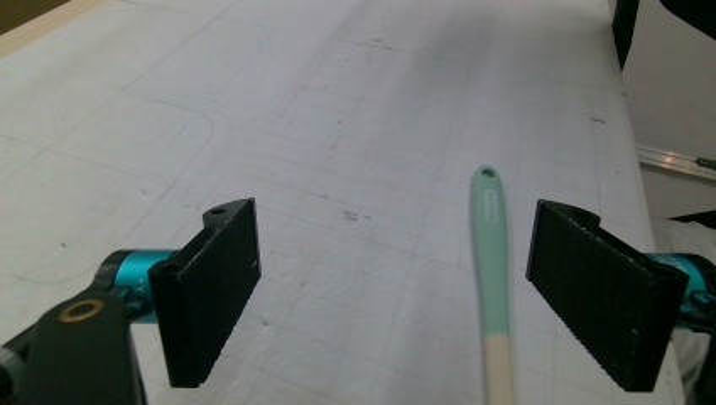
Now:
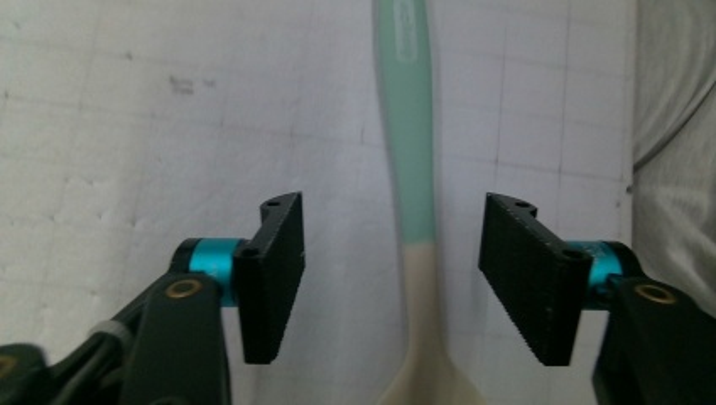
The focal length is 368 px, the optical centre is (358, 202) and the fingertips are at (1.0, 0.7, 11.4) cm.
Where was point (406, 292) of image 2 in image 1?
[487, 371]
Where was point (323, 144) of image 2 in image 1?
[433, 262]
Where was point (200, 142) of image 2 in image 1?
[355, 247]
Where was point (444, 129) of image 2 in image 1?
[516, 267]
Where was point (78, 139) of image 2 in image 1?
[285, 232]
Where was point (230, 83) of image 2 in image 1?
[379, 219]
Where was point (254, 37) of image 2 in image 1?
[397, 198]
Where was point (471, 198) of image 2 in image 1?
[536, 316]
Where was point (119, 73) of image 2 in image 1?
[317, 204]
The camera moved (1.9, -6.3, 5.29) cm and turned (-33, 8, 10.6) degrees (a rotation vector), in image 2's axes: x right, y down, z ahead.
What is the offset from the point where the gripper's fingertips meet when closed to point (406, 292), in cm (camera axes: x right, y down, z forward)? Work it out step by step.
Match in image 1: (487, 371)
Lens distortion: small
With the camera's turn undone = (487, 371) rotated by (33, -8, -10.6) degrees = (431, 128)
Disparity in y = 128 − 292 = -164 px
Pixels from centre = 128 − 202 = -74 px
Depth = (focal length × move down − pixels from centre × move ahead) / disparity = (368 × (-6.3) − (-74) × 5.29) / (-164) = (-2318.4 − (-391.46)) / (-164) = -1926.94 / (-164) = 11.7 cm
Right of the camera = (x − centre x) × depth / focal length = (406 − 358) × 11.7 / 368 = 1.5 cm
Down from the camera = (y − centre y) × depth / focal length = (292 − 202) × 11.7 / 368 = 2.9 cm
Offset = (right, down, depth) − fingertips = (1.5, 2.9, 11.7) − (1.0, 0.7, 11.4) = (0.5, 2.2, 0.3) cm
Would the fingertips close on that exact spot? no
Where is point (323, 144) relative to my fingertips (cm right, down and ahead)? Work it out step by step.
Match in image 1: (433, 262)
Lens distortion: small
With the camera's turn undone = (433, 262) rotated by (33, -8, -10.6) degrees = (373, 31)
Disparity in y = 31 − 144 = -113 px
Pixels from centre = 31 − 202 = -171 px
Depth = (focal length × move down − pixels from centre × move ahead) / disparity = (368 × (-6.3) − (-171) × 5.29) / (-113) = (-2318.4 − (-904.59)) / (-113) = -1413.81 / (-113) = 12.5 cm
Right of the camera = (x − centre x) × depth / focal length = (323 − 358) × 12.5 / 368 = -1.2 cm
Down from the camera = (y − centre y) × depth / focal length = (144 − 202) × 12.5 / 368 = -2.0 cm
Offset = (right, down, depth) − fingertips = (-1.2, -2.0, 12.5) − (1.0, 0.7, 11.4) = (-2.2, -2.7, 1.1) cm
Would the fingertips close on that exact spot? no
